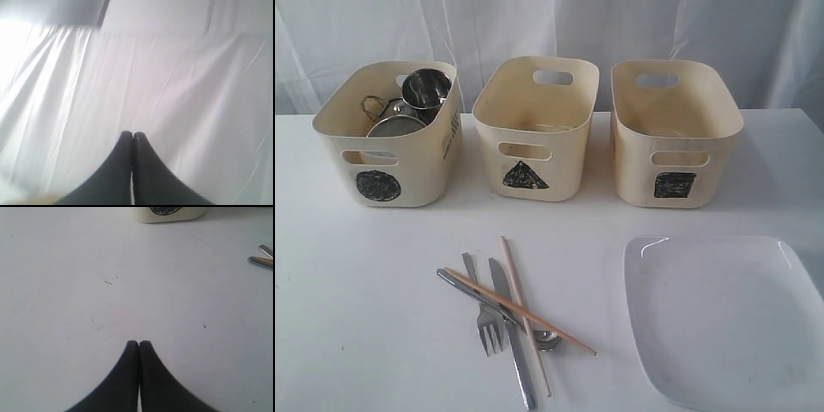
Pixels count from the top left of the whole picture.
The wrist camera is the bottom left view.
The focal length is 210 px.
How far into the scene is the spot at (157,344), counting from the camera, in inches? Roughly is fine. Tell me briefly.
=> From where the picture was taken, the spot at (157,344) is about 9in away.
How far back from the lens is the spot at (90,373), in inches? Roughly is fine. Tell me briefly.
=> The spot at (90,373) sits 9in from the camera.
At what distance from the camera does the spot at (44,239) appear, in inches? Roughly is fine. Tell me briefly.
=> From where the picture was taken, the spot at (44,239) is about 16in away.
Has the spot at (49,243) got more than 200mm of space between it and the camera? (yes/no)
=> Yes.
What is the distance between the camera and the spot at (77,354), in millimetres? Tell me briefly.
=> In this image, the depth of the spot at (77,354) is roughly 239mm.
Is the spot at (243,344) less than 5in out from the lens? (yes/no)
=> No.
